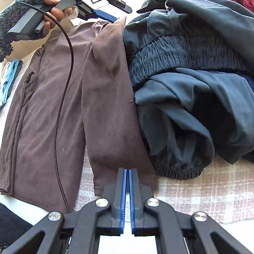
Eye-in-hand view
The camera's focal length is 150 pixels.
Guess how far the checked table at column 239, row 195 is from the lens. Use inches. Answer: 5.9 inches
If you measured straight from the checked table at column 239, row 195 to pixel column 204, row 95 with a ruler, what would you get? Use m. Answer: 0.145 meters
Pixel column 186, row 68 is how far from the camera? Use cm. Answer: 14.4 centimeters
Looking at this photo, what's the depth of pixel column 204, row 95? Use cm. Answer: 13.1 centimeters
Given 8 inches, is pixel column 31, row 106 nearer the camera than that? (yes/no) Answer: No
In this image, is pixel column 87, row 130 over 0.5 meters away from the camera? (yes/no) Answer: No
